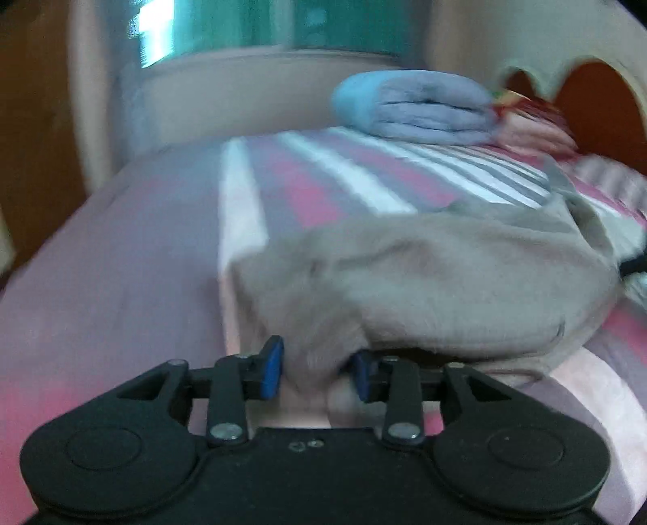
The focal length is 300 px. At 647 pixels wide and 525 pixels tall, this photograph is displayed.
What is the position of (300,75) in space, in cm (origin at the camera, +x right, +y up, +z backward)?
(-9.5, 109.7, -140.6)

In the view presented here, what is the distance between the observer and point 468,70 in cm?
152.7

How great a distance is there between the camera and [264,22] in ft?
4.003

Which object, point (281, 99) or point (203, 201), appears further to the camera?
point (281, 99)

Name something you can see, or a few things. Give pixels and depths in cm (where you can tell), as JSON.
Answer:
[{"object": "wooden headboard", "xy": [599, 101]}, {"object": "beige-grey pants", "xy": [425, 275]}, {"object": "rolled blue-grey duvet", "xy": [417, 105], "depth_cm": 83.5}]

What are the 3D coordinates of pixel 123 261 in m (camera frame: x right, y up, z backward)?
(-0.228, 0.014, -0.301)

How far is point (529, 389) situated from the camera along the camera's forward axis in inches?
5.39

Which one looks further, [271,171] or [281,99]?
[281,99]

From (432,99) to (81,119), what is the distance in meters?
1.622

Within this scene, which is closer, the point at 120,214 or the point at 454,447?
the point at 454,447

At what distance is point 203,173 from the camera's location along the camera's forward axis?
23.92 inches

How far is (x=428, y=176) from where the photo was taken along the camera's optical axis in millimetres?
530

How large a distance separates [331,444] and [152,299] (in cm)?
23.7

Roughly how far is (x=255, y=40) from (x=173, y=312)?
5.578ft

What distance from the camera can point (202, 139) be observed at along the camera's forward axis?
1.386 m

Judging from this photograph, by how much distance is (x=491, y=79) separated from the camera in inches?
54.12

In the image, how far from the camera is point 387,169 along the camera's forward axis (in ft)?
1.858

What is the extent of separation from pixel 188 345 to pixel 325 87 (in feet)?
5.591
